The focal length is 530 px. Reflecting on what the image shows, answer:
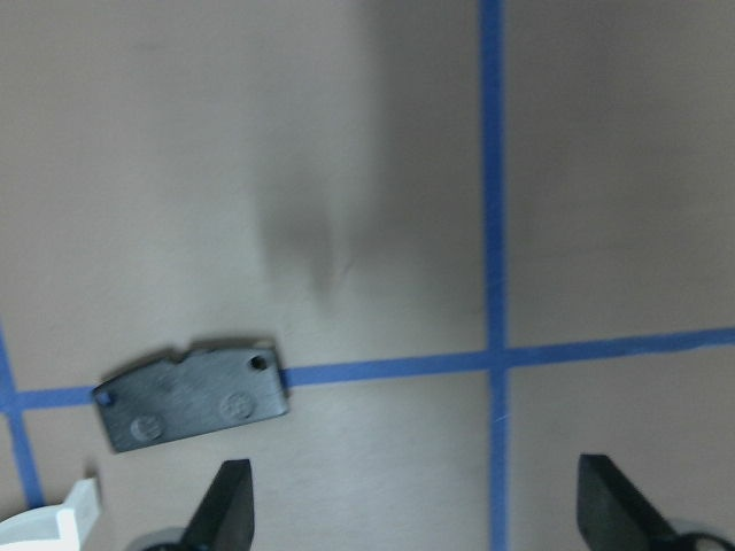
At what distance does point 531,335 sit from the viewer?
261mm

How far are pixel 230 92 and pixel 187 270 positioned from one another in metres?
0.083

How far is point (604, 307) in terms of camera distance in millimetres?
258

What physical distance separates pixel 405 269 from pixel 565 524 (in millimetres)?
167

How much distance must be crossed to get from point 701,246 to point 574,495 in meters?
0.143

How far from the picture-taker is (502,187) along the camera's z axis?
0.243m

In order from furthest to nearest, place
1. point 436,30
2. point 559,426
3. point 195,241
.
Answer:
point 559,426, point 195,241, point 436,30

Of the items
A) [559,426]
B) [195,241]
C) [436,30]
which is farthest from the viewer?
[559,426]

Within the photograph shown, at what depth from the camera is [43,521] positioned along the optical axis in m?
0.269

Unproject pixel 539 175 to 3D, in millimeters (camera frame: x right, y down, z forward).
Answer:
(77, -47, 242)

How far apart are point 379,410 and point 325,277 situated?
2.92 inches

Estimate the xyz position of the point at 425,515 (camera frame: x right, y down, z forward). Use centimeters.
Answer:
(2.9, 12.7, 28.4)

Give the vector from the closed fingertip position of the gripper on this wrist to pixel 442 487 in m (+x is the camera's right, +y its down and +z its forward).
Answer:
(0.026, 0.053, 0.120)

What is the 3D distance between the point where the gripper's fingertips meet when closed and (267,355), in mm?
113

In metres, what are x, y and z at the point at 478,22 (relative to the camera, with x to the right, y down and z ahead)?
(0.046, -0.108, 0.226)

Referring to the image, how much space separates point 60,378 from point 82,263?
2.39 inches

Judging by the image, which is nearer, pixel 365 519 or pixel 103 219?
pixel 103 219

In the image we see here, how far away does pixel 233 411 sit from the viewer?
0.843 feet

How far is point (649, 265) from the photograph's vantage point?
9.98 inches

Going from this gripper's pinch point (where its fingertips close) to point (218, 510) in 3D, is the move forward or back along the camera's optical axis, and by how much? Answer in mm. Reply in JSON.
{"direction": "back", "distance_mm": 42}

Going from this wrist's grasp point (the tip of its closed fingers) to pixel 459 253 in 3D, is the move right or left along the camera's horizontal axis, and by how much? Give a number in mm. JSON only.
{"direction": "right", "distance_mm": 30}

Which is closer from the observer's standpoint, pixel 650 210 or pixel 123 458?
pixel 650 210

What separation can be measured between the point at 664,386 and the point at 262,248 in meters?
0.211

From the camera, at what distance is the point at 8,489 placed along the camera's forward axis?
0.277 meters

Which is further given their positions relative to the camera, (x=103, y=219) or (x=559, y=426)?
(x=559, y=426)

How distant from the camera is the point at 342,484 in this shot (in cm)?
27.9

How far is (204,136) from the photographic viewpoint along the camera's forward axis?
235 mm
